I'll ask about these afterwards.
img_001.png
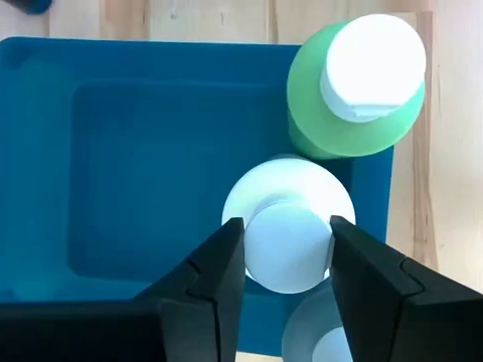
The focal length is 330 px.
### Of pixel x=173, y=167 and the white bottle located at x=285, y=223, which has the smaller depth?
the white bottle located at x=285, y=223

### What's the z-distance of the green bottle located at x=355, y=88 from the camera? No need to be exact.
4 inches

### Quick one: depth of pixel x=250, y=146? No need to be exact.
10 inches

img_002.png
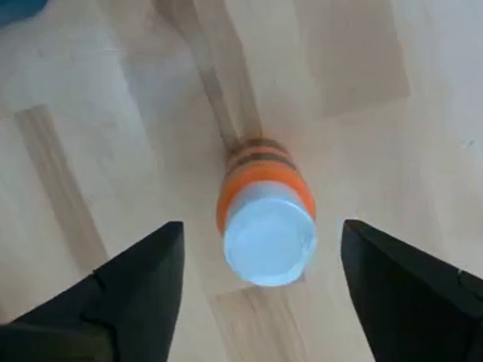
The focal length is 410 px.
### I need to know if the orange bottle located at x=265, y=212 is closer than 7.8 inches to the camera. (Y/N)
Y

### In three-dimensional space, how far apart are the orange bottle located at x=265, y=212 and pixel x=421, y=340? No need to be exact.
2 inches

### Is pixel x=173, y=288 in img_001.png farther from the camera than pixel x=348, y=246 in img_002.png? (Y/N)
N

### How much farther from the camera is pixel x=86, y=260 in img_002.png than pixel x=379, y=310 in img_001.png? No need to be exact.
6 inches

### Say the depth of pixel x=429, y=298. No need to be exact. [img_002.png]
3 inches

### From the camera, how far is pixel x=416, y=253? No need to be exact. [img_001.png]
10 inches

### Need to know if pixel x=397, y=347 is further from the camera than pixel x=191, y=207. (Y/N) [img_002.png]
N

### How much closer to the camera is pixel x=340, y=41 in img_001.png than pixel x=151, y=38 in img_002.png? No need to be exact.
4 inches

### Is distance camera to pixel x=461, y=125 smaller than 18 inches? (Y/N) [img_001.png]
Y

